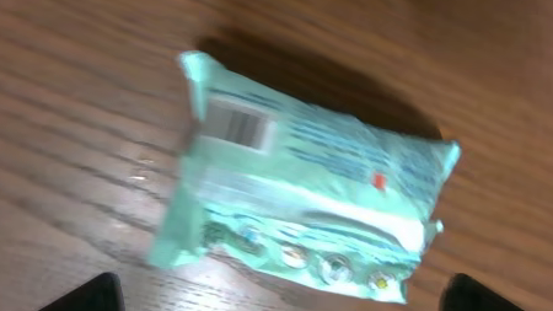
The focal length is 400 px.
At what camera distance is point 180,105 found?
0.170 metres

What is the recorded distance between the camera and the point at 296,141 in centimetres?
14.3

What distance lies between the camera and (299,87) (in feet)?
0.560

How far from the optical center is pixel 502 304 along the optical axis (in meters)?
0.074

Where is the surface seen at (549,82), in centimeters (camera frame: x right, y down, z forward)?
(12.4, -3.3, 17.8)

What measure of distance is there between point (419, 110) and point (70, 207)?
0.163 metres

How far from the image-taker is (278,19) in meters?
0.162

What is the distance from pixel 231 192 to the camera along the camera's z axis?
144 millimetres

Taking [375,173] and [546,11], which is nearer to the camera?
[375,173]

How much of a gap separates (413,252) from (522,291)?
0.331 ft

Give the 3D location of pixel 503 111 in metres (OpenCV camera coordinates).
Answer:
(0.104, -0.020, 0.181)

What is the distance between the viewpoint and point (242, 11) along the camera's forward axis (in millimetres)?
160

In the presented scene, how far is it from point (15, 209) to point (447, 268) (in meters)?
0.209

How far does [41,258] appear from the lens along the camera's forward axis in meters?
0.186

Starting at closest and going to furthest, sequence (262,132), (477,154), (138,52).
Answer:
(262,132), (138,52), (477,154)

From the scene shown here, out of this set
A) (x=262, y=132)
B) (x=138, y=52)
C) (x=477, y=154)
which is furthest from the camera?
(x=477, y=154)

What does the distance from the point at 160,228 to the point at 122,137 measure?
0.045 meters

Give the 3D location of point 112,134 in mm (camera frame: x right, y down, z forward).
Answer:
(-70, -9, 171)

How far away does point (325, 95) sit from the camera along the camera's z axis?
17.3 centimetres

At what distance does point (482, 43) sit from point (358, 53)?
0.179 ft

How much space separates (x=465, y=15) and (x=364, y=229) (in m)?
0.100

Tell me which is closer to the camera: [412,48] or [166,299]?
[412,48]
